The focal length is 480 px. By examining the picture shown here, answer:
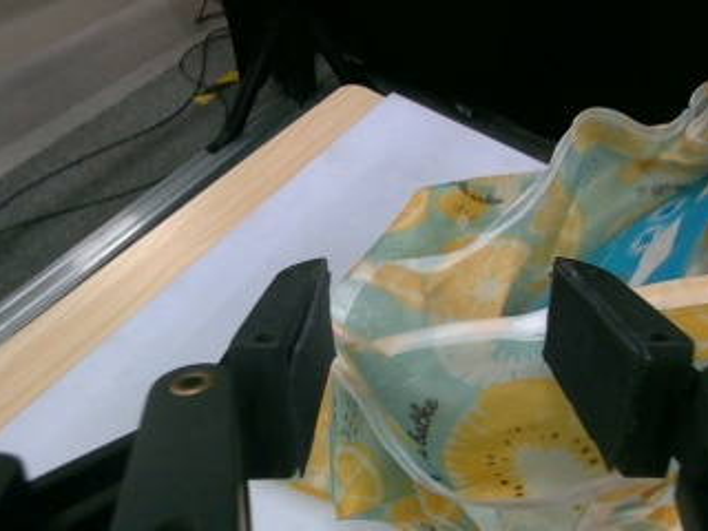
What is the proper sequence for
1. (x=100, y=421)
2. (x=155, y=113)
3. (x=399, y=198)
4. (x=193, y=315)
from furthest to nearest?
(x=155, y=113)
(x=399, y=198)
(x=193, y=315)
(x=100, y=421)

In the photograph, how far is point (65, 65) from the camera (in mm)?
1463

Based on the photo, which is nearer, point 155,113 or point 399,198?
point 399,198

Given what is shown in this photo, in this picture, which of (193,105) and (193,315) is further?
(193,105)

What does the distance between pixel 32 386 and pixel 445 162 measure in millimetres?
406

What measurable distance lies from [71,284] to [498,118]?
119.7 centimetres

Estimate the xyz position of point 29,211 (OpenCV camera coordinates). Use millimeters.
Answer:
(-820, -138, 1280)

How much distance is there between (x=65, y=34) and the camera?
1401mm

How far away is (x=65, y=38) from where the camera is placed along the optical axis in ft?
4.660

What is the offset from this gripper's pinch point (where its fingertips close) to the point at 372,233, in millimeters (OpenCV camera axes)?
(-2, -36, 331)

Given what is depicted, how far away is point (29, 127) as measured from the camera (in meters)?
1.450

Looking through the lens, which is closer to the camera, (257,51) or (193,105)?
(257,51)

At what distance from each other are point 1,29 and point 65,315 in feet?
4.149

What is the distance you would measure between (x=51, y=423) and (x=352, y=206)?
28.9 centimetres

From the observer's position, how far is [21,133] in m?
1.434

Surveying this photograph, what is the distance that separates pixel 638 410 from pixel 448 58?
4.727 feet

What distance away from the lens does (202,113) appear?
1.499 m

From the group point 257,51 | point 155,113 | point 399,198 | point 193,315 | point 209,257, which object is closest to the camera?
point 193,315

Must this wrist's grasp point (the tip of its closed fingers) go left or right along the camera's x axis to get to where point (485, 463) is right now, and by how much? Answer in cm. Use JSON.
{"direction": "right", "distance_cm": 1.8}

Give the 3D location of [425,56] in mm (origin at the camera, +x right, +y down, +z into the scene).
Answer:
(214, -617, 1395)

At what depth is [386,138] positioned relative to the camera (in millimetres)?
515

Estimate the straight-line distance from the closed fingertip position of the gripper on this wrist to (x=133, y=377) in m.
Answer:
0.322

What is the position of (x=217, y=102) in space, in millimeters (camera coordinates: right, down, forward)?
(-422, -509, 1532)

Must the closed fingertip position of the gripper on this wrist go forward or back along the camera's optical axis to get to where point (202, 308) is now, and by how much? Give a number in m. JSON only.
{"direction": "forward", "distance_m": 0.288}

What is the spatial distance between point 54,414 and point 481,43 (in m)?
1.257

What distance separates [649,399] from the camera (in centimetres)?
6.5

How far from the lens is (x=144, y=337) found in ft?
1.262
